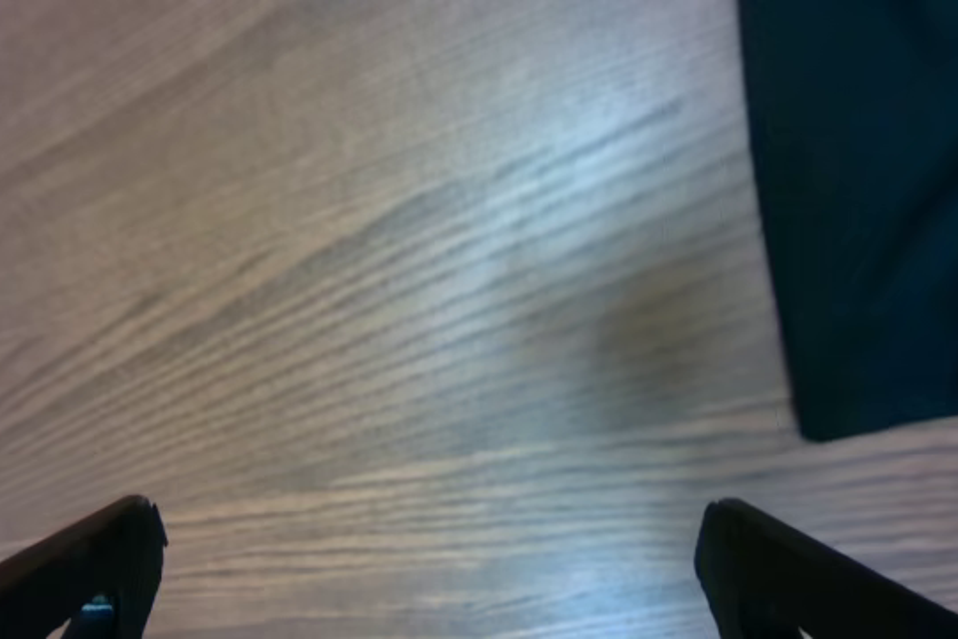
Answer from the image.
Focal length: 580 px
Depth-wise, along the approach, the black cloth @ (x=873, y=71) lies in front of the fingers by 142mm.
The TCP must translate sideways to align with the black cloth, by 152mm to the right.
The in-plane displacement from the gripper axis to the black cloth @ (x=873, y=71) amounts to 152mm to the right and 66mm up.
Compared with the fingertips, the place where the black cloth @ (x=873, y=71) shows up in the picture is higher.
